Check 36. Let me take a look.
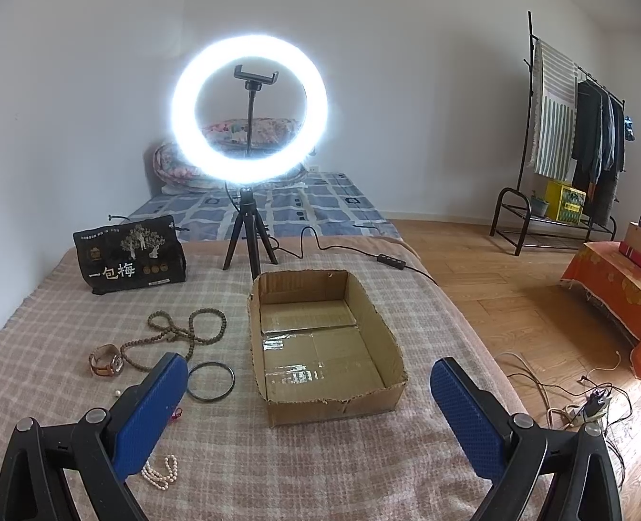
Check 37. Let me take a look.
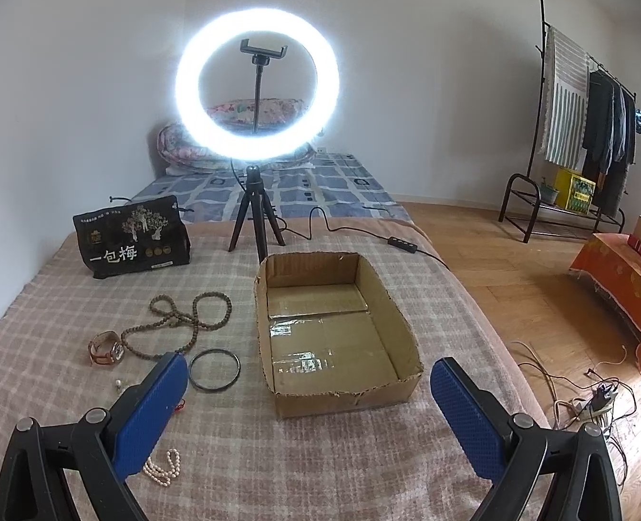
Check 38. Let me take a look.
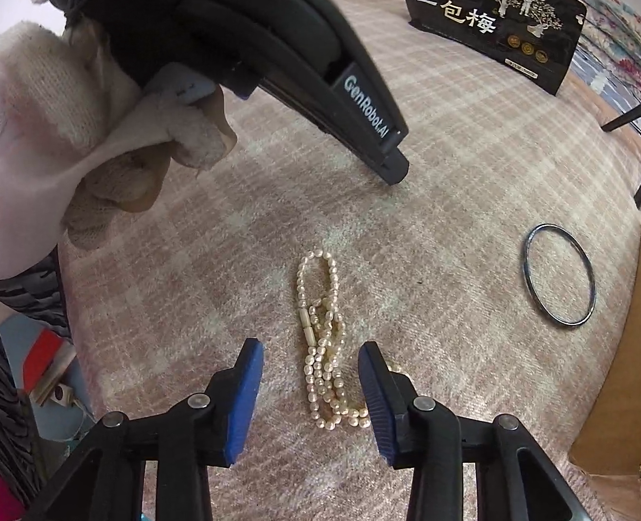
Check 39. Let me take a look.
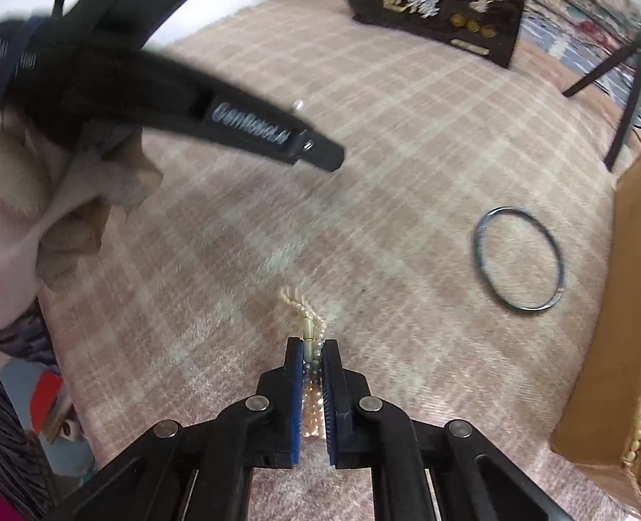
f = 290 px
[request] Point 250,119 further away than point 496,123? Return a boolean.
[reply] False
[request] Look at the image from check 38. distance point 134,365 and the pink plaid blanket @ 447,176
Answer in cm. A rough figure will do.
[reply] 22 cm
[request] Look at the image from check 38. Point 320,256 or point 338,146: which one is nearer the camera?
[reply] Point 320,256
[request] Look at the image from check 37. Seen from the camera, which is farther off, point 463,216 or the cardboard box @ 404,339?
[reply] Point 463,216
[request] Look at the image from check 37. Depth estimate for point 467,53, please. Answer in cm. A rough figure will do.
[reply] 141 cm
